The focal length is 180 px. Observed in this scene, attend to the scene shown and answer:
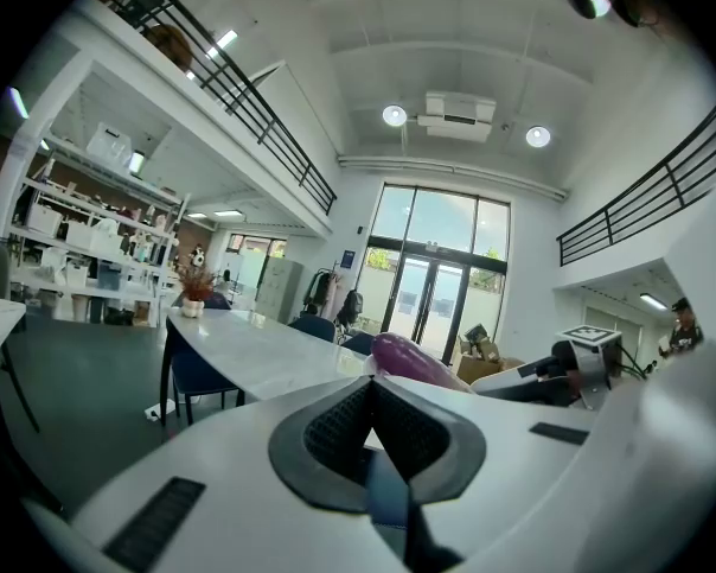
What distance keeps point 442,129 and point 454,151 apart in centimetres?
82.3

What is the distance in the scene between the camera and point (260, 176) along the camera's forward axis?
7.548 feet

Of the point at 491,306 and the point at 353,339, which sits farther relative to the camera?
the point at 491,306

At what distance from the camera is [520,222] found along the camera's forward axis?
314.2cm

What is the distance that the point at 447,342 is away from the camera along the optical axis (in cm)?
351.9

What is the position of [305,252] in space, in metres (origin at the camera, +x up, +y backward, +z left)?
(0.903, -4.577, 1.385)

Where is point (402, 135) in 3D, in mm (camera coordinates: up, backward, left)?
(3444, -3309, -971)

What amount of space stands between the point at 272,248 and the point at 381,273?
11.264 ft

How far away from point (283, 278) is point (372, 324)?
7.741 ft

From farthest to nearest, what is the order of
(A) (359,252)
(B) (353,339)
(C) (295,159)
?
(A) (359,252) > (C) (295,159) > (B) (353,339)

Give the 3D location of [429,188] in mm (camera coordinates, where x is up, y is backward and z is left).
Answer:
(2588, -4137, -1847)

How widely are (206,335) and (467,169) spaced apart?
5.02m

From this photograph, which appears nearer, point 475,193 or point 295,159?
point 295,159

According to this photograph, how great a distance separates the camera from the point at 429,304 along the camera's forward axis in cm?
376.9

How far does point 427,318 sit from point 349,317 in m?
1.72

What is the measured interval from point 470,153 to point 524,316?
4059mm

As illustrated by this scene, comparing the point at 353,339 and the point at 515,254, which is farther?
the point at 515,254

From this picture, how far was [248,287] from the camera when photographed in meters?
4.52

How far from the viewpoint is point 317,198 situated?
13.058ft

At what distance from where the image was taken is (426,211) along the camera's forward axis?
4.10 metres

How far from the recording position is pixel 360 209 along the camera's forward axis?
4.35m

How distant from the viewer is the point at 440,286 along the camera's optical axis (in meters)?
3.76

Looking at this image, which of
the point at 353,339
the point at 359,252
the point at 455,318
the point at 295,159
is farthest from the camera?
the point at 359,252
